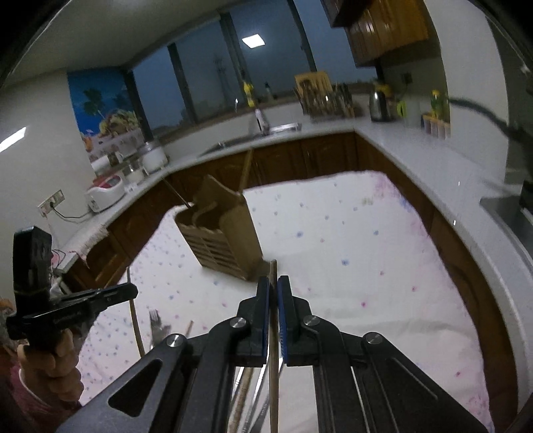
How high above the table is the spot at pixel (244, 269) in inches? It's 1.0 in up.
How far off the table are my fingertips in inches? The tips are 7.0 in up.
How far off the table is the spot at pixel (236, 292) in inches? Its height is 0.0 in.
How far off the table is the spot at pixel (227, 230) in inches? It's 4.5 in up.
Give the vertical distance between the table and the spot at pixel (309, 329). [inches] It's 8.1 in up.
